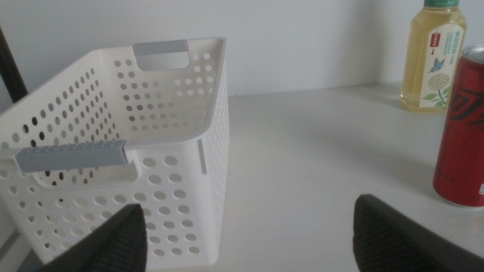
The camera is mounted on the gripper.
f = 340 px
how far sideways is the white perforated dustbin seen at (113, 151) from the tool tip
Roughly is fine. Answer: Close to 9 cm left.
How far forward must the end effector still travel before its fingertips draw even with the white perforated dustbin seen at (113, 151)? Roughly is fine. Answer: Approx. 11 cm.
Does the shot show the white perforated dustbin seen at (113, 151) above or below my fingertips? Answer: In the shot, the white perforated dustbin seen at (113, 151) is above the fingertips.
